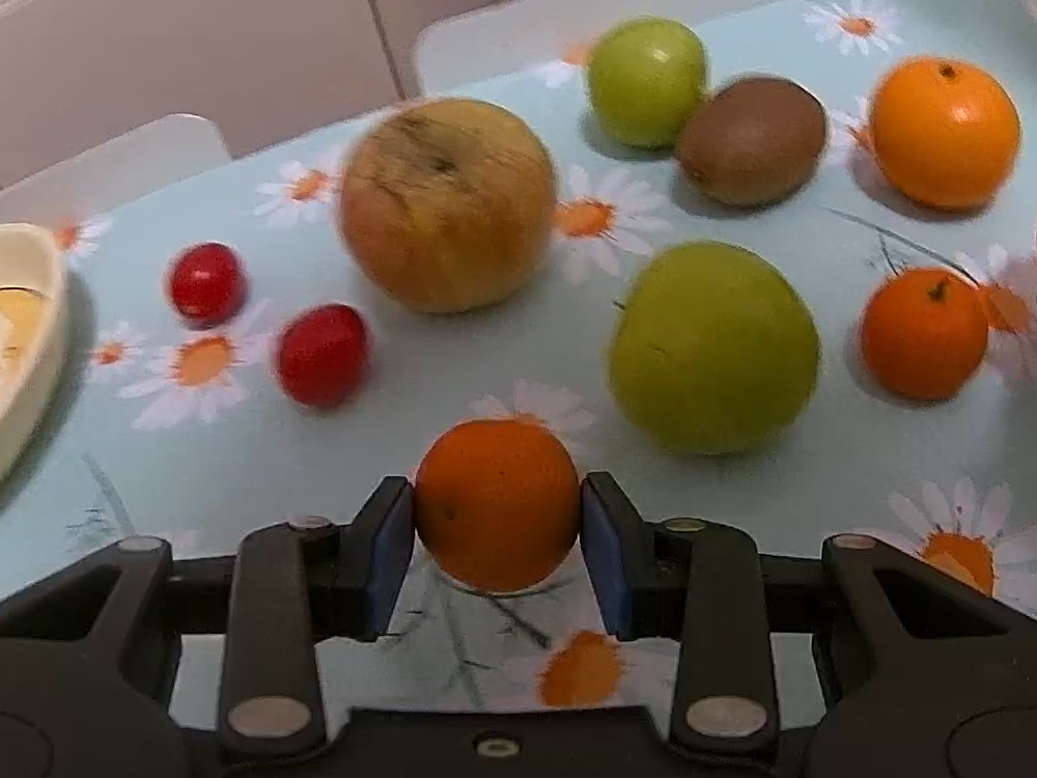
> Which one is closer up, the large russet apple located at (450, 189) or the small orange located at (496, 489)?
small orange
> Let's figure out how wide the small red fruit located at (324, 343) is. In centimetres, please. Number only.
3.0
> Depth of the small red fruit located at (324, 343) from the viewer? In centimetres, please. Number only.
23.7
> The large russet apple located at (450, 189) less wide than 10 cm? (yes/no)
yes
